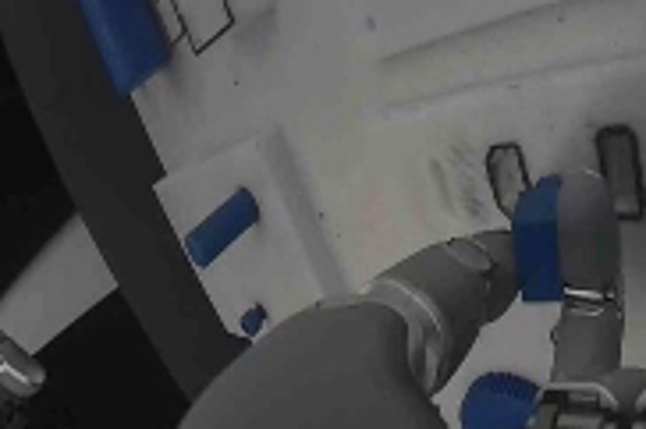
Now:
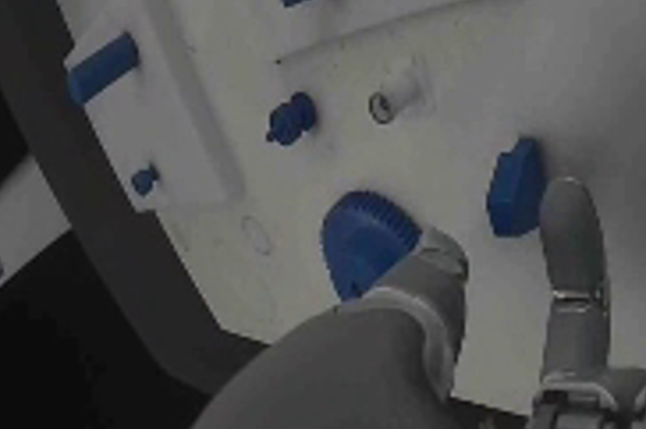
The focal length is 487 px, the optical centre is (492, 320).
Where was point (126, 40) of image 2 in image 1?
[243, 197]
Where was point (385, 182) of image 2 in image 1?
[536, 372]
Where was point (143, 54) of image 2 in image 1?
[264, 213]
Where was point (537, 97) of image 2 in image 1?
out of view
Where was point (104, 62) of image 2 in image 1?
[221, 225]
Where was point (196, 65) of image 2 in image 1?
[324, 229]
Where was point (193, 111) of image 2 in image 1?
[321, 275]
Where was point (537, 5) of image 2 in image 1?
out of view
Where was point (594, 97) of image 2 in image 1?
out of view
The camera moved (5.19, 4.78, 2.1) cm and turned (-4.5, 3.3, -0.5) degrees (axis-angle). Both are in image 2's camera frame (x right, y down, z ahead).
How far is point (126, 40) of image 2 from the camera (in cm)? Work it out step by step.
In image 1: (243, 197)
Lens distortion: too large to triangulate
Estimated depth ≈ 19.2 cm
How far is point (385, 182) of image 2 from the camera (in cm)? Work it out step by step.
In image 1: (536, 372)
Lens distortion: too large to triangulate
Estimated depth ≈ 19.7 cm
